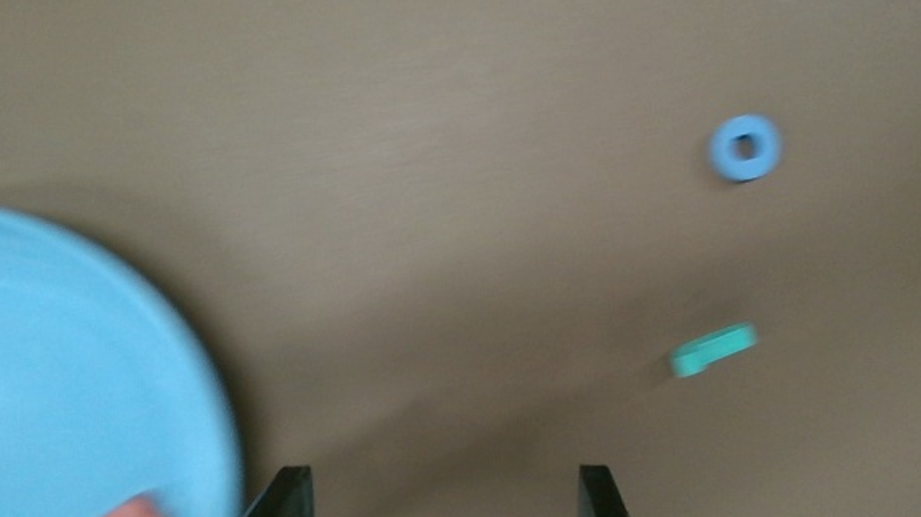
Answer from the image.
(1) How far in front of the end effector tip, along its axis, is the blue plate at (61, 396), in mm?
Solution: around 65 mm
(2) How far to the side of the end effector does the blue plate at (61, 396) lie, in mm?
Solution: left by 147 mm
